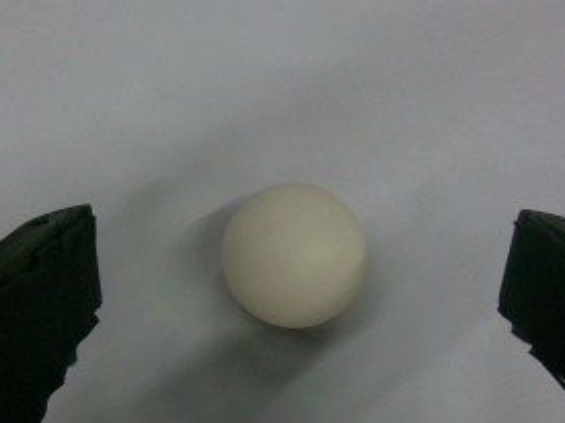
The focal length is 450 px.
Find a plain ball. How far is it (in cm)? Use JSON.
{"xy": [292, 243], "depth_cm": 10.9}
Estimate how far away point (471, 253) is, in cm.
14.8
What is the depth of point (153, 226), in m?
0.147
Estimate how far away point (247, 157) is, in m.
0.157
